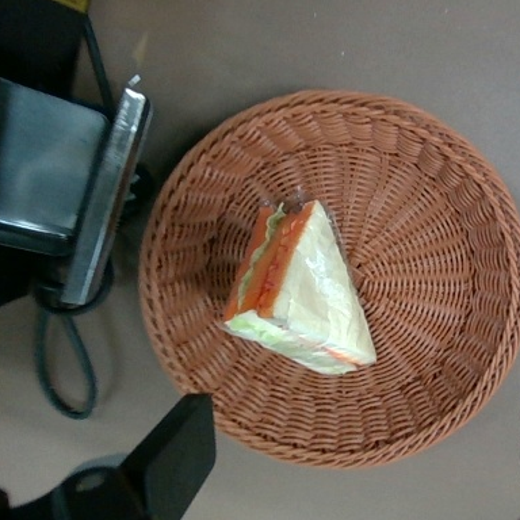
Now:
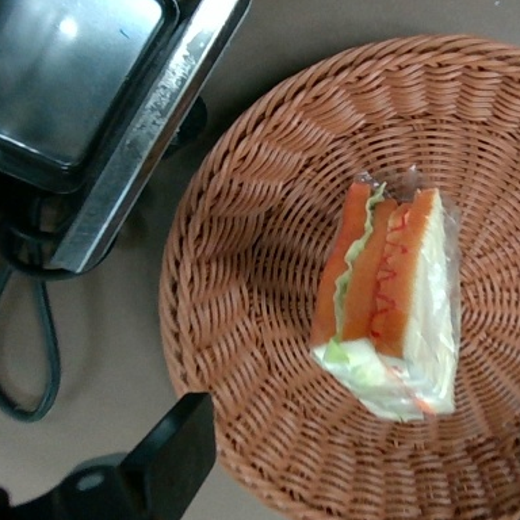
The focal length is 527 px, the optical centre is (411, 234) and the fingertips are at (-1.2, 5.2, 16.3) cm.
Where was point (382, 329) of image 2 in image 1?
[263, 302]
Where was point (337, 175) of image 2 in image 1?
[253, 203]
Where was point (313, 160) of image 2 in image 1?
[234, 196]
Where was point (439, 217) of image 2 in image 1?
[316, 221]
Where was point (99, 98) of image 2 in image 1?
[76, 187]
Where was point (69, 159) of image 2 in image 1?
[65, 231]
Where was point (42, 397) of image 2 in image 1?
[87, 400]
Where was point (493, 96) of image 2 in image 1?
[344, 125]
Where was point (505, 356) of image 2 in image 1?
[408, 312]
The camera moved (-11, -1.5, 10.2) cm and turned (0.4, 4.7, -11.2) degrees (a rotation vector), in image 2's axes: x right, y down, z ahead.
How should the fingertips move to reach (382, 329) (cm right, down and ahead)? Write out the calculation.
Same point in image 1: (263, 302)
Lens distortion: small
With the camera's turn undone = (263, 302) rotated by (-0.4, -4.7, 11.2) degrees = (204, 272)
Parallax in x = 204 − 382 = -178 px
Pixels from centre = 204 − 411 = -207 px
Depth = (focal length × move right − pixels from centre × move ahead) ÷ parallax = (527 × (-11) − (-207) × 10.2) ÷ (-178) = (-5797 − (-2111.4)) ÷ (-178) = -3685.6 ÷ (-178) = 20.7 cm
Right of the camera = (x − centre x) × depth ÷ focal length = (382 − 411) × 20.7 ÷ 527 = -1.1 cm
Down from the camera = (y − centre y) × depth ÷ focal length = (329 − 234) × 20.7 ÷ 527 = 3.7 cm
Offset = (right, down, depth) − fingertips = (-1.1, 3.7, 20.7) − (-1.2, 5.2, 16.3) = (0.1, -1.5, 4.4) cm
Between the fingers? no
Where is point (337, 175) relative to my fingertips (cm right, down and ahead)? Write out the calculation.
Same point in image 1: (253, 203)
Lens distortion: small
With the camera's turn undone = (253, 203) rotated by (-0.4, -4.7, 11.2) degrees = (214, 171)
Parallax in x = 214 − 337 = -123 px
Pixels from centre = 214 − 411 = -197 px
Depth = (focal length × move right − pixels from centre × move ahead) ÷ parallax = (527 × (-11) − (-197) × 10.2) ÷ (-123) = (-5797 − (-2009.4)) ÷ (-123) = -3787.6 ÷ (-123) = 30.8 cm
Right of the camera = (x − centre x) × depth ÷ focal length = (337 − 411) × 30.8 ÷ 527 = -4.3 cm
Down from the camera = (y − centre y) × depth ÷ focal length = (175 − 234) × 30.8 ÷ 527 = -3.4 cm
Offset = (right, down, depth) − fingertips = (-4.3, -3.4, 30.8) − (-1.2, 5.2, 16.3) = (-3.1, -8.6, 14.5) cm
Between the fingers? no
